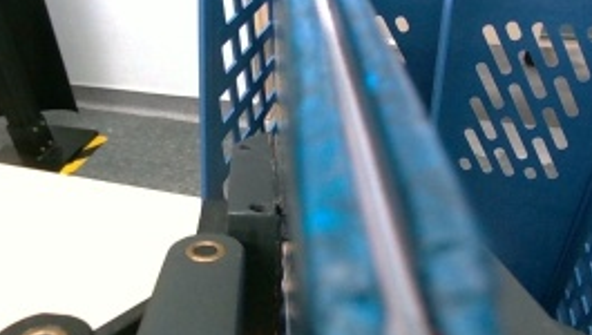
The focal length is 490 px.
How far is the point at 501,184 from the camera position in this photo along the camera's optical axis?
276mm

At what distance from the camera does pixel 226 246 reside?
0.239 feet

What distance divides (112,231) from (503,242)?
327mm

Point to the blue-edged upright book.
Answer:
[356,211]

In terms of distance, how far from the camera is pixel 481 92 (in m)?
0.248

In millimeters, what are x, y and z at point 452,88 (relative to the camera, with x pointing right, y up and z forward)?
(78, 40, 250)

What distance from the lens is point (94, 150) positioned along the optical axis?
5.236 feet

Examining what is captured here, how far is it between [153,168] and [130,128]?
11.01 inches

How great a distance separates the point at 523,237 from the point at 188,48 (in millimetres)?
1454

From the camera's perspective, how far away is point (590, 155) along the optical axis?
251 mm

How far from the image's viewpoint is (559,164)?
259 millimetres

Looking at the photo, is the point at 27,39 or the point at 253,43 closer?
the point at 253,43

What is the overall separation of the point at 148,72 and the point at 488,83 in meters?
1.612

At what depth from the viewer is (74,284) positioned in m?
0.397

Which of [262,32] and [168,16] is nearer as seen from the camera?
[262,32]

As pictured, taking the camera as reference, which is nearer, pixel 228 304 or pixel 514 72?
pixel 228 304

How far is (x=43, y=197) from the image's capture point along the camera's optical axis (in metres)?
0.486

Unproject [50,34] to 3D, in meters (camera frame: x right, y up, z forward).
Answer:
(-0.740, 0.400, 1.384)
